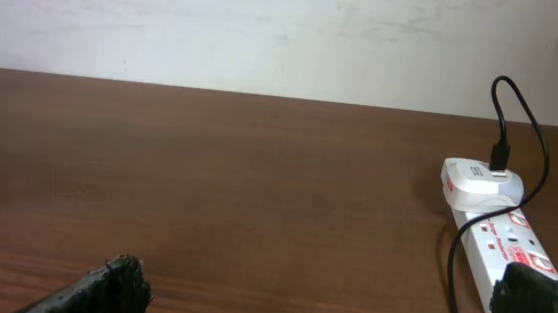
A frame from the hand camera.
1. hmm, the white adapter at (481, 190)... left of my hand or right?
Right, I think.
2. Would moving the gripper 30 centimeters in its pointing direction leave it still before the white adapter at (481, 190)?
no
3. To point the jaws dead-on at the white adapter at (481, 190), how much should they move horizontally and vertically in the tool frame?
Move 14.5 centimeters right and 11.4 centimeters down.
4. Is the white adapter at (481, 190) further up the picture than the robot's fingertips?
Yes.
